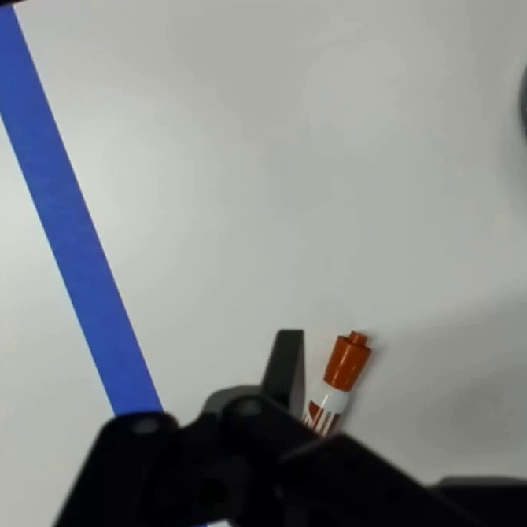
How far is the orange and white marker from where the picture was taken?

286 millimeters.

